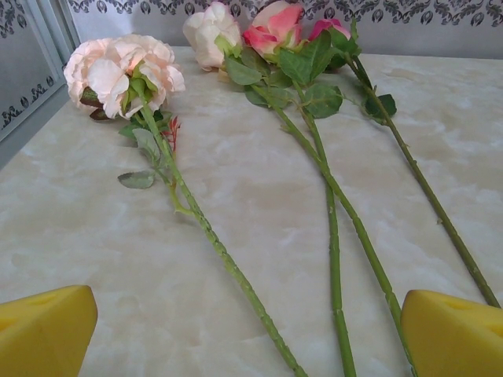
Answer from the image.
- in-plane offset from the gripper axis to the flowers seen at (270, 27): right by 24 mm and up by 85 mm
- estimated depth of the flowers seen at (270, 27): 346 mm
